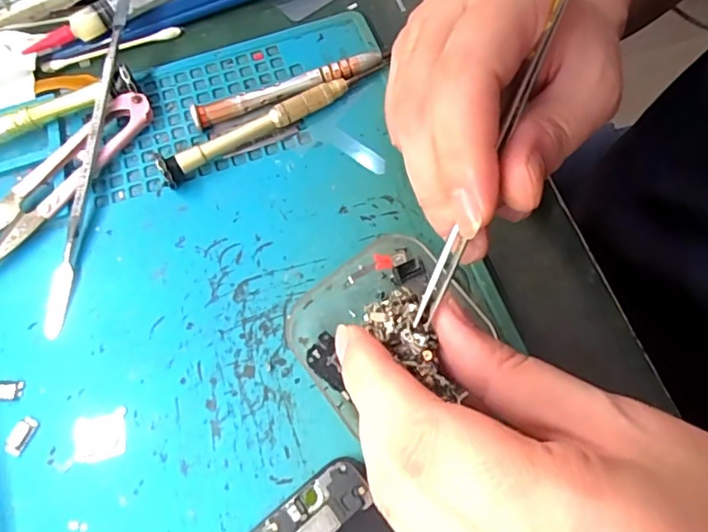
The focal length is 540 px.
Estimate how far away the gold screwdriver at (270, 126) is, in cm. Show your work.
Opposite edges: (161, 172), (387, 56)
Physical size across the view ≈ 11.7 cm
Size in the image = sqrt((387 - 161)^2 + (172 - 56)^2) = 254 px
Distance from the camera = focal length * physical size / size in the image = 540 * 11.7 / 254 = 24.9 cm
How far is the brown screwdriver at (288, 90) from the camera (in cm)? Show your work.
Opposite edges: (192, 119), (386, 58)
Physical size across the view ≈ 9.7 cm
Size in the image = sqrt((386 - 192)^2 + (119 - 58)^2) = 203 px
Distance from the camera = focal length * physical size / size in the image = 540 * 9.7 / 203 = 25.8 cm
